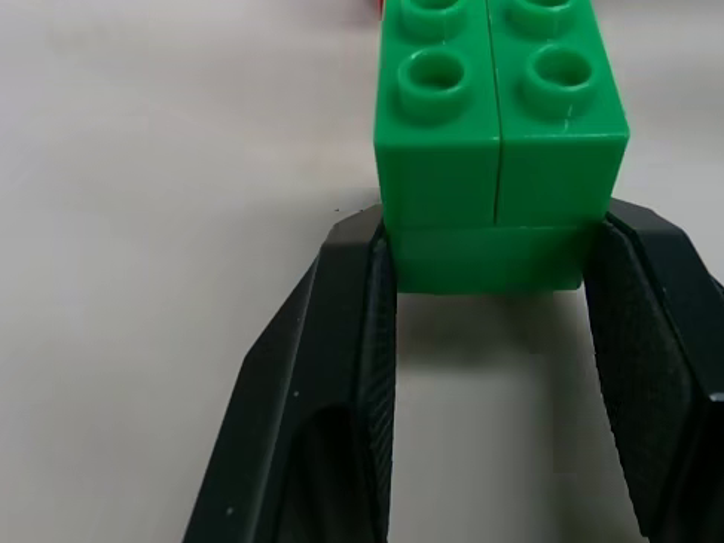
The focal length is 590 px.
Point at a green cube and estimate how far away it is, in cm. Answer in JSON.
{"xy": [564, 124], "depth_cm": 7.7}
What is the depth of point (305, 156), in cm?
11.8
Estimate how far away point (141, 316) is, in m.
0.10
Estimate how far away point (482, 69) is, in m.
0.08
